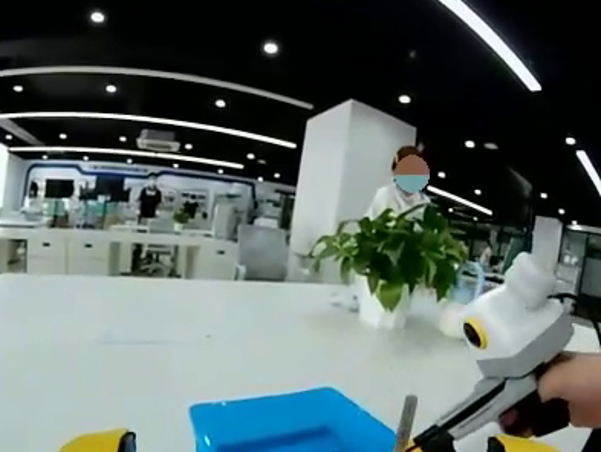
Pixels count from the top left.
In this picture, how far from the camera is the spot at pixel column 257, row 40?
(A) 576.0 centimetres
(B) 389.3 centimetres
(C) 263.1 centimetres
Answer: C
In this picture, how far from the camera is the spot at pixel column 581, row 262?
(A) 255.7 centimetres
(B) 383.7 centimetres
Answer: B
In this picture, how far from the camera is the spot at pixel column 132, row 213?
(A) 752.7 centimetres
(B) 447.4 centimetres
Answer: B
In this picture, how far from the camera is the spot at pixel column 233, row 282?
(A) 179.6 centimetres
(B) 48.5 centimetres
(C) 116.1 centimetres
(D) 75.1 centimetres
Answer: C
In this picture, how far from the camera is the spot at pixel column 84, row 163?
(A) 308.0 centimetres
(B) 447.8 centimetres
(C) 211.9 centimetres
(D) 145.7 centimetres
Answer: B
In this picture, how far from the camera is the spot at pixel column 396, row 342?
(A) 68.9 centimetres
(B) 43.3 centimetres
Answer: A
